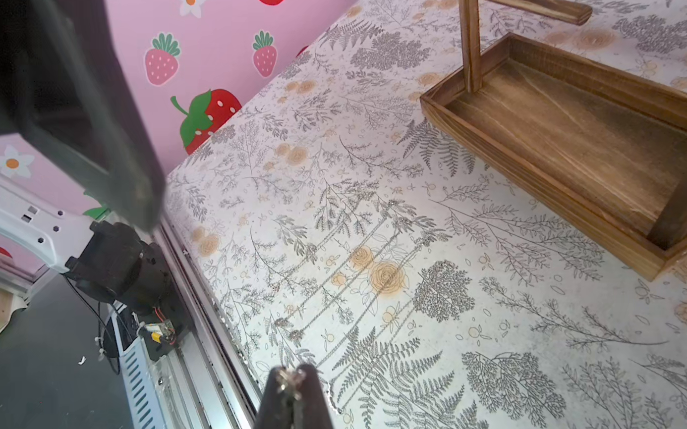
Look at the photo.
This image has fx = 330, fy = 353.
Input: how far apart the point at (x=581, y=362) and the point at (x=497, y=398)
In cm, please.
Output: Looks like 7.2cm.
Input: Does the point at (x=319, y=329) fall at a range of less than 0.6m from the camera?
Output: Yes
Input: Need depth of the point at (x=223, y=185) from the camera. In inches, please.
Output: I'd say 23.3in.
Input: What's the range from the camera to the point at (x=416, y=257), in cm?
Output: Roughly 40.8cm.
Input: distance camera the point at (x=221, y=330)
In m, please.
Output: About 0.432m.
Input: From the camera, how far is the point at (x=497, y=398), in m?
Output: It's roughly 0.319m from the lens.
